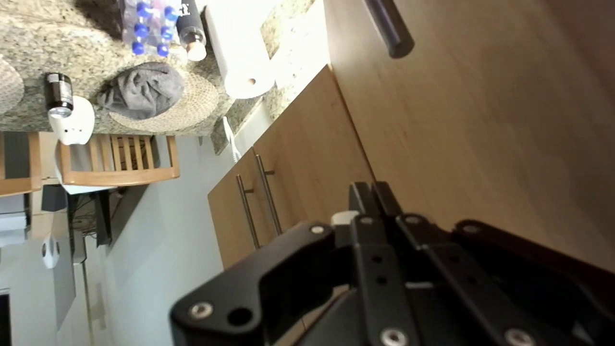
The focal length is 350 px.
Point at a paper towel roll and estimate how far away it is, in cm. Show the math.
Pixel: (242, 55)
Edges: (214, 54), (262, 40)
Apparent span = √((262 − 214)² + (54 − 40)²) = 50 px
True span ≈ 15.1 cm
Depth = focal length × true span / apparent span = 350 × 15.1 / 50 = 105.7 cm
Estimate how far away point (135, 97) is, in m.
1.096
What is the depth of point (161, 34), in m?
0.928
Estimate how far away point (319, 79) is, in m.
0.576
